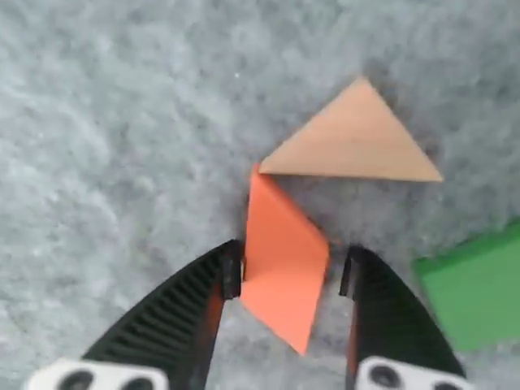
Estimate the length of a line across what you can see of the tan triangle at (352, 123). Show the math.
Real size ≈ 2.4 cm
Opposite edges: (350, 177), (355, 80)
Size in pixels = √((355 - 350)² + (177 - 80)²) = 97 px
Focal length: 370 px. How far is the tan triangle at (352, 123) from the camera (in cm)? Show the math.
Distance from the camera = focal length × real size / size in pixels = 370 × 2.4 / 97 = 9.2 cm
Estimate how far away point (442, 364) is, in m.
0.080
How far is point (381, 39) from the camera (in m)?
0.081
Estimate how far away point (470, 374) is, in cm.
13.4
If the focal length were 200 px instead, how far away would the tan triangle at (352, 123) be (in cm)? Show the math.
Distance from the camera = focal length × real size / size in pixels = 200 × 2.4 / 97 = 4.9 cm
